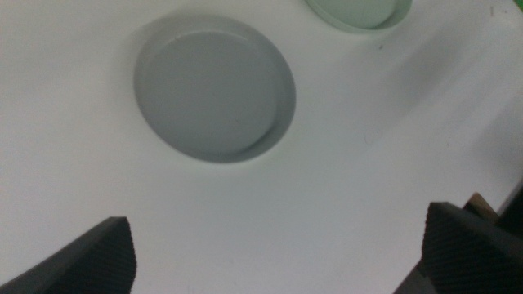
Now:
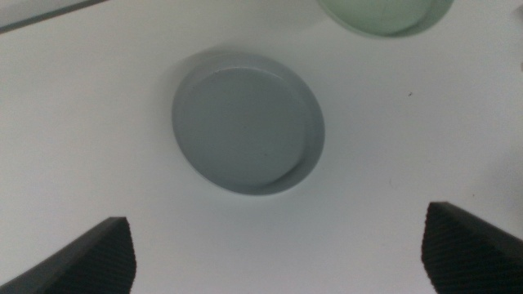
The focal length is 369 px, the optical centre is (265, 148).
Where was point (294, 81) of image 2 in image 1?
[261, 42]
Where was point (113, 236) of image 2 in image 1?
on the gripper
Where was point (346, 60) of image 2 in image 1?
[314, 16]
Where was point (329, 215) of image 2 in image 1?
[306, 176]
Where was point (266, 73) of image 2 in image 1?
[231, 36]
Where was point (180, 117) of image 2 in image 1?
[143, 89]
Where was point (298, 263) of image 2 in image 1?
[278, 226]
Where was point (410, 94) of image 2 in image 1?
[380, 47]
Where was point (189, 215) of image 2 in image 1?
[164, 188]
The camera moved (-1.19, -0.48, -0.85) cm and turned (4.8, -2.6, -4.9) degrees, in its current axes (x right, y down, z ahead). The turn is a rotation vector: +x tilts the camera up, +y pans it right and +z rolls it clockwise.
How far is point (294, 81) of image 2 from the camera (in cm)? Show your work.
Same point in image 1: (261, 42)
Lens distortion: small
Without the rotation = (261, 42) rotated by (-4.8, 2.6, 4.9) degrees = (285, 75)
Parallax in x = 285 - 294 = -9 px, too small to triangulate
Estimated depth ≈ 49.1 cm
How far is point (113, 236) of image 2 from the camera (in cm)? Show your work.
Same point in image 1: it moves with the camera, so can't triangulate
Estimated depth ≈ 10.5 cm
